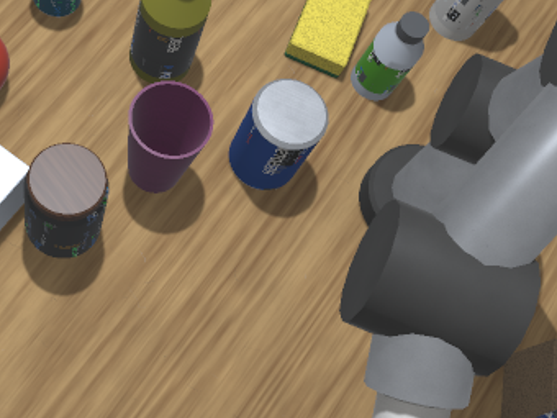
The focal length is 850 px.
**Of the jar near (x=64, y=200) and point (x=285, y=23), which sits deeper in the scene?**
Point (x=285, y=23).

**What depth does the camera see the cup near (x=166, y=131) at? [inches]**
33.5 in.

**How far off is point (x=140, y=12) from the jar near (x=64, y=200)? [inches]**
8.7 in.

**how far is it the cup near (x=166, y=131) to point (x=328, y=36)
[inches]**
8.7 in.

